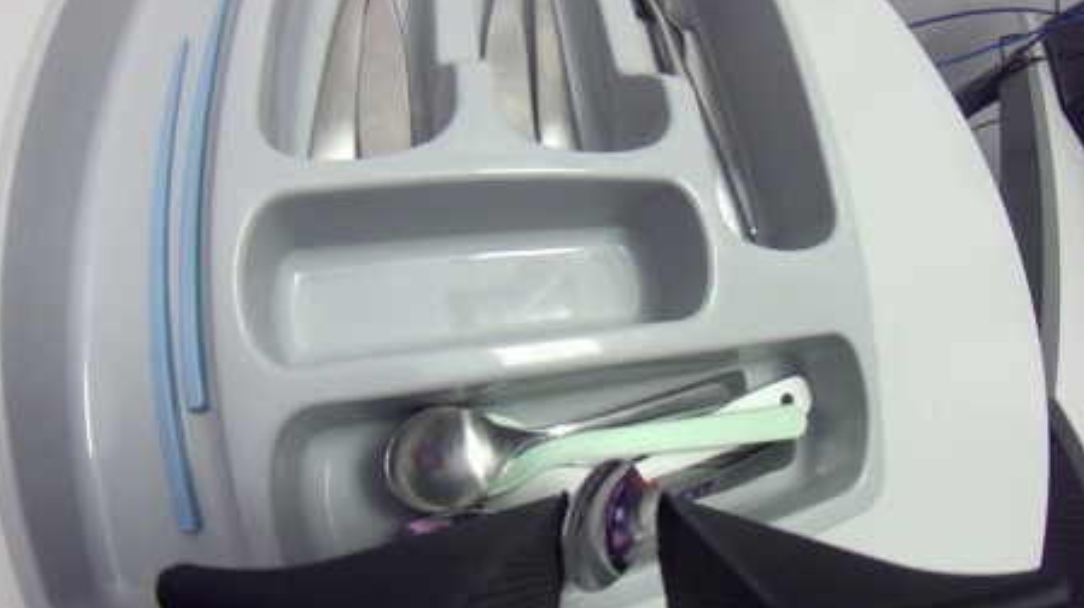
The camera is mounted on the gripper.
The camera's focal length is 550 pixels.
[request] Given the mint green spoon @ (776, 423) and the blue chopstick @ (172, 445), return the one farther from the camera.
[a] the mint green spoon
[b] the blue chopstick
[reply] [a]
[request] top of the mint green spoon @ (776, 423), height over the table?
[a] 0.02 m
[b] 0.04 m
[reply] [a]
